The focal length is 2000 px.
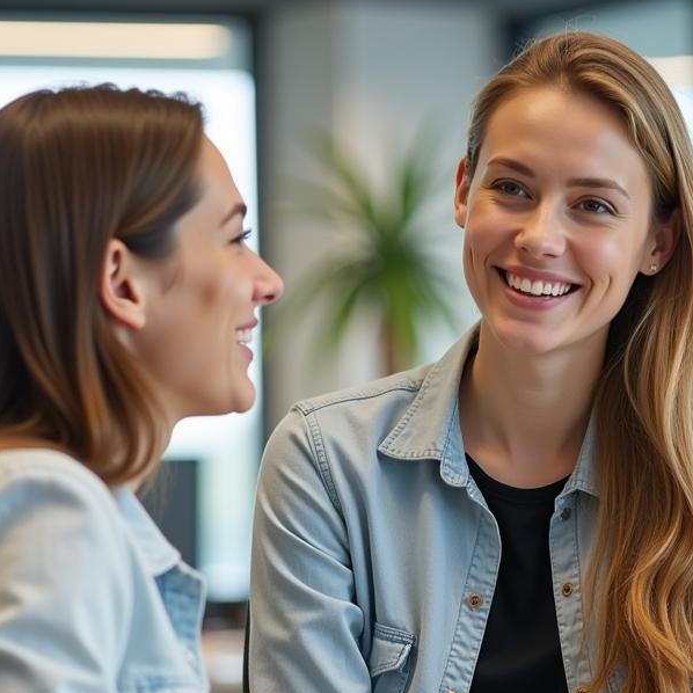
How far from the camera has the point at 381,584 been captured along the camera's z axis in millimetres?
2152

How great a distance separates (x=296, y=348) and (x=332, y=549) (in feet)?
21.8

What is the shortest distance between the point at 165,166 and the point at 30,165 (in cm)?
11

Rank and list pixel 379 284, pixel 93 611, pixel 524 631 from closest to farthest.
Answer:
pixel 93 611, pixel 524 631, pixel 379 284

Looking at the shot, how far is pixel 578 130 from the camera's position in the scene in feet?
7.22

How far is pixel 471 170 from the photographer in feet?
7.71

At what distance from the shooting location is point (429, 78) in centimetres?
879

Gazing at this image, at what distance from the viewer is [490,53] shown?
9047mm

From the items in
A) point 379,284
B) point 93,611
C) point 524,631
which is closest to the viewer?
point 93,611

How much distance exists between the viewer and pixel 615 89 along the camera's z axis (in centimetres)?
220

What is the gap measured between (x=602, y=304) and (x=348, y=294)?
6.02 metres

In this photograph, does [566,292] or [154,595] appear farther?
[566,292]

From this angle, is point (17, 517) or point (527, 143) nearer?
point (17, 517)

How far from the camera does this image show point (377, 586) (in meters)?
2.16

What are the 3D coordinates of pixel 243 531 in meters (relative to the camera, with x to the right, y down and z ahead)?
(-0.46, 0.82, 8.94)

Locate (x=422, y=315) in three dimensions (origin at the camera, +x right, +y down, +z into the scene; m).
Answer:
(0.31, -0.13, 8.17)

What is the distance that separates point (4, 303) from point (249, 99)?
7.73 metres

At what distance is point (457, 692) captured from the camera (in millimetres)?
2104

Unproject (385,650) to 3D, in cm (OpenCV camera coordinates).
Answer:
(4, 33, 214)

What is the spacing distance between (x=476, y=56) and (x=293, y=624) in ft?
23.3

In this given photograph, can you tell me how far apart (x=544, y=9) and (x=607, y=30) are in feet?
1.63

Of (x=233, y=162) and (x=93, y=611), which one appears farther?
(x=233, y=162)

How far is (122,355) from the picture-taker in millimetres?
1574
